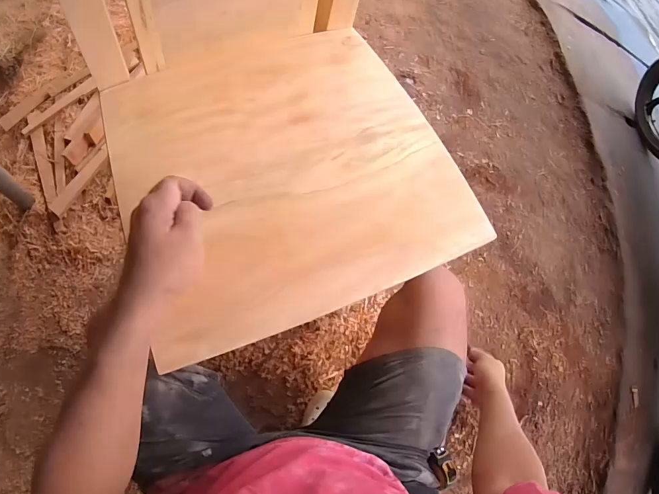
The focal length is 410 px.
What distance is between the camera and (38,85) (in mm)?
854

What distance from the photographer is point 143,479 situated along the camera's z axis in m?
0.462

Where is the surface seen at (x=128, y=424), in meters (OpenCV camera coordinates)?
(-0.179, 0.166, 0.315)

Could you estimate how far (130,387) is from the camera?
0.317m

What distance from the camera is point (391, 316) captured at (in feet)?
2.115

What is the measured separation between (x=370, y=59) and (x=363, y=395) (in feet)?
1.647

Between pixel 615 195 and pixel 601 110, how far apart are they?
314 millimetres

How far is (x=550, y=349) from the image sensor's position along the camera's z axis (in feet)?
2.983

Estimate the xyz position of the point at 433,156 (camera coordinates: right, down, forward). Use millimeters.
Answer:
(147, -124, 542)

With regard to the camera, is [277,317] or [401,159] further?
[401,159]

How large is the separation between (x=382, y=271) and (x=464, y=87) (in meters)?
0.937

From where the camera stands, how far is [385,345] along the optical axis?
0.615m

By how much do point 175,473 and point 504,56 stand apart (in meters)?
1.461

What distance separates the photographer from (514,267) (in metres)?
0.971

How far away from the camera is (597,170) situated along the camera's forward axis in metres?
1.055

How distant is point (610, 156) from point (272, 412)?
124.8 cm

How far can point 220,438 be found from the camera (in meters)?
0.487

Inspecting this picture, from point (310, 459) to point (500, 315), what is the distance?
27.65 inches

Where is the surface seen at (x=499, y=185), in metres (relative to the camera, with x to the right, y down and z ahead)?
(0.473, -0.166, 1.041)
